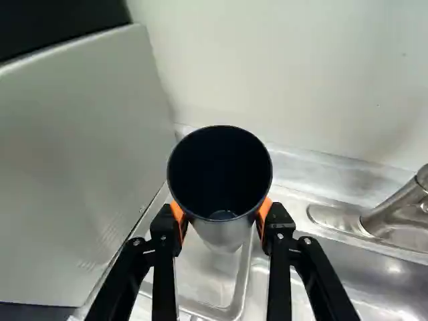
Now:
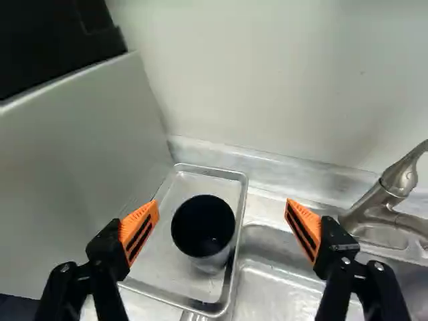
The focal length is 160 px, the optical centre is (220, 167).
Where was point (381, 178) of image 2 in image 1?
[417, 176]
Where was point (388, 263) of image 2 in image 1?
[413, 268]
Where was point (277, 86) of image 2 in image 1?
[301, 68]
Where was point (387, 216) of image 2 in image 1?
[422, 218]
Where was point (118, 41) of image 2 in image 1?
[122, 11]
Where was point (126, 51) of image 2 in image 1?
[131, 23]
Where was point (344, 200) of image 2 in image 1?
[368, 199]
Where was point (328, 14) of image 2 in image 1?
out of view
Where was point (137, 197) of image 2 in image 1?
[142, 190]
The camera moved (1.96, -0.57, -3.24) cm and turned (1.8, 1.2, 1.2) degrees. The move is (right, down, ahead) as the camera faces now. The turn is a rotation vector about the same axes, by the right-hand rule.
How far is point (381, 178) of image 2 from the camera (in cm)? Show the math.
Match in image 1: (417, 176)
Lens distortion: too large to triangulate
Depth ≈ 27.7 cm
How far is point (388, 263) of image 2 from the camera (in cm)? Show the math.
Match in image 1: (413, 268)
Lens distortion: too large to triangulate
Depth ≈ 34.3 cm
